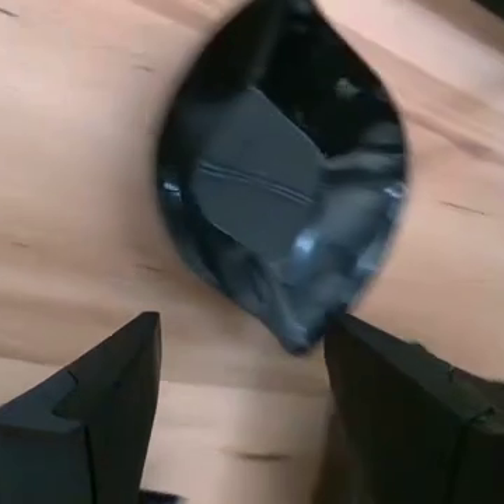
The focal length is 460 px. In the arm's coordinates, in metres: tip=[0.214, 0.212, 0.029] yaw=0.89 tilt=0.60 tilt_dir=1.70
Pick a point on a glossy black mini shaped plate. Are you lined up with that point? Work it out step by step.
Glossy black mini shaped plate: pixel (280, 181)
Where the gripper would land if it went straight down: (191, 325)
Error right in the image ≈ 0.025 m
Error up in the image ≈ 0.044 m
Image right, in the arm's axes = (cos(yaw), sin(yaw)) = (cos(0.89), sin(0.89)) = (0.629, 0.777)
Image up, in the arm's axes = (-sin(yaw), cos(yaw)) = (-0.777, 0.629)
Move = error right × image right + error up × image up = 0.025 × (0.629, 0.777) + 0.044 × (-0.777, 0.629) = (-0.018, 0.047) m
New position = tip + move = (0.214, 0.212) + (-0.018, 0.047) = (0.196, 0.259) m
Distance to move = √((-0.018)² + 0.047²) = 0.050 m
Lined up (within 0.02 m)? 0.050 ≥ 0.02, so no
